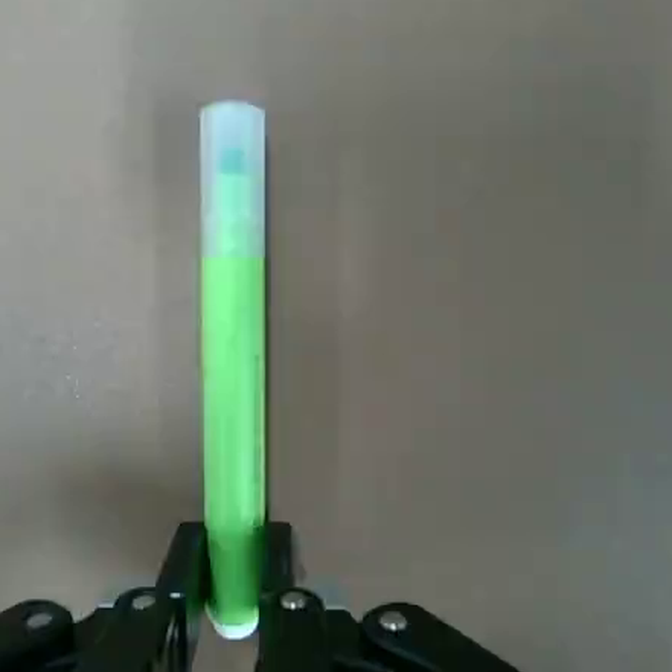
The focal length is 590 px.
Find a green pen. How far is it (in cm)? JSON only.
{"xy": [232, 371], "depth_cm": 13.8}
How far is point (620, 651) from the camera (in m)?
0.169
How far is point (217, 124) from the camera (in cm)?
13.3
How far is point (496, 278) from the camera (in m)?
0.153
